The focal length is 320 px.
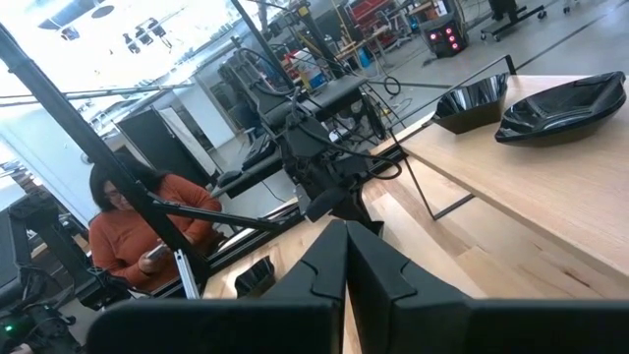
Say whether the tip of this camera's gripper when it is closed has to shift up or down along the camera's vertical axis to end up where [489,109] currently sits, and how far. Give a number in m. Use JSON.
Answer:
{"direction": "up", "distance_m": 0.096}

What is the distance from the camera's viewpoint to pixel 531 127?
0.929 ft

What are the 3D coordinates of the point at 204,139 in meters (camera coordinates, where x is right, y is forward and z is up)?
(-1.504, 4.362, 0.548)

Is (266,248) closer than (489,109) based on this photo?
No

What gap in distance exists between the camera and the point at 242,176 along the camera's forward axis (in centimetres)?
129.3

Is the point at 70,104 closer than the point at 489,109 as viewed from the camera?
No

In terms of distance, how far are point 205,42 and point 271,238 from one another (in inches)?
161.71

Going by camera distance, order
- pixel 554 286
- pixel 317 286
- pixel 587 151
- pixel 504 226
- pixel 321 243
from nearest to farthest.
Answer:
pixel 317 286 < pixel 321 243 < pixel 587 151 < pixel 554 286 < pixel 504 226

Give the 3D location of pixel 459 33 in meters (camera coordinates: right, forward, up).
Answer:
(1.881, 4.060, 1.873)

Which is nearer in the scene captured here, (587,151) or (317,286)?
(317,286)

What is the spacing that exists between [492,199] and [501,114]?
0.467 feet

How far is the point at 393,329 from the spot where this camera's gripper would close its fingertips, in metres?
0.05

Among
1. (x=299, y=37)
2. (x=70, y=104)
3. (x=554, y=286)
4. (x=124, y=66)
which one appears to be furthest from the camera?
(x=124, y=66)

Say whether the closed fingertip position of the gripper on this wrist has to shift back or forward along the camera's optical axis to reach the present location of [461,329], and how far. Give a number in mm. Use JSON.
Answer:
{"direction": "back", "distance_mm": 72}

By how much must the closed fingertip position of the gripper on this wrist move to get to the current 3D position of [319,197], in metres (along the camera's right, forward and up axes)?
(-0.001, 0.401, -0.011)

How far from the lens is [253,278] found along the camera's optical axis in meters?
0.61

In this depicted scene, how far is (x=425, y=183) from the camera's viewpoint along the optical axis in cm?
63.2

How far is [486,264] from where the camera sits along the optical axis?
0.40 m

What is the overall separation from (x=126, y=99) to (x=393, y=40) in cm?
378.6

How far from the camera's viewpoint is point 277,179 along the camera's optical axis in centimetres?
131.6

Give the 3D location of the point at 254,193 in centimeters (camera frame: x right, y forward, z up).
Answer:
(-24.8, 131.1, -5.9)

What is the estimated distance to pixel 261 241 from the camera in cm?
79.7

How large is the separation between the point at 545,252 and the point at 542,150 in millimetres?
155

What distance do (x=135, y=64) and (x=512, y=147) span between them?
460.9 cm

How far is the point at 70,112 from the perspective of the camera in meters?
0.65

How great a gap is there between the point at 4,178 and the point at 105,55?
5.682ft

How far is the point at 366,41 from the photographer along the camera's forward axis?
4.60m
